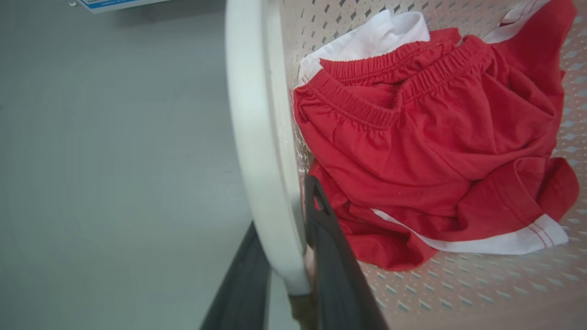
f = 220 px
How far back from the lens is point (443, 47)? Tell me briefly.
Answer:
That's 16.3 cm.
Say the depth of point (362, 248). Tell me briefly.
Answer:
Estimated at 17.0 cm.
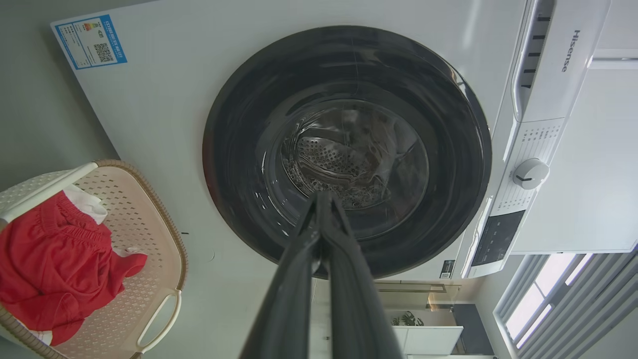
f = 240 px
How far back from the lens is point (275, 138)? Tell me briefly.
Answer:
That's 44.6 cm.
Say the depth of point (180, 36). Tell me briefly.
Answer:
Estimated at 36.3 cm.
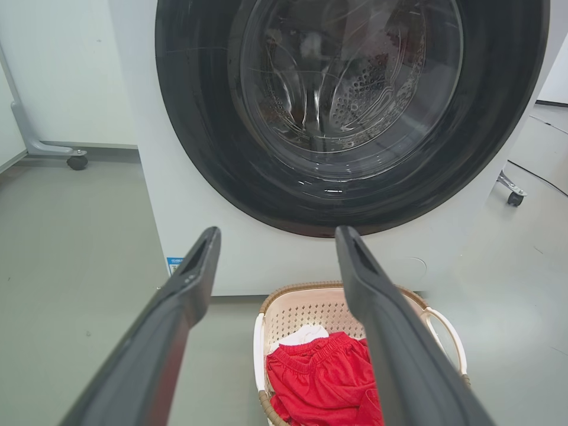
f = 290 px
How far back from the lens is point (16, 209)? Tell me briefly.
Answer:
That's 87.5 cm.
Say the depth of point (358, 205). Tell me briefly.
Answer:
Estimated at 49.3 cm.
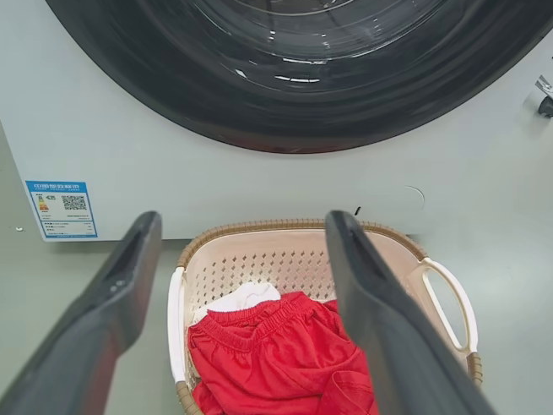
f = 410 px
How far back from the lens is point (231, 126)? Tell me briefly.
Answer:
That's 44.0 cm.
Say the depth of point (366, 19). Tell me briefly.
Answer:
Estimated at 44.7 cm.
